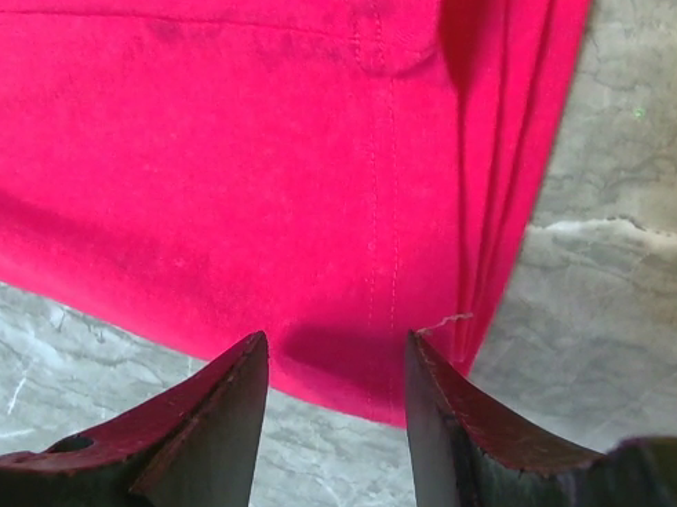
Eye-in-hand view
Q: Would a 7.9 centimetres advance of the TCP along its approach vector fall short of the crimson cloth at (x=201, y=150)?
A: no
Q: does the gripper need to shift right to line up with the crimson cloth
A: no
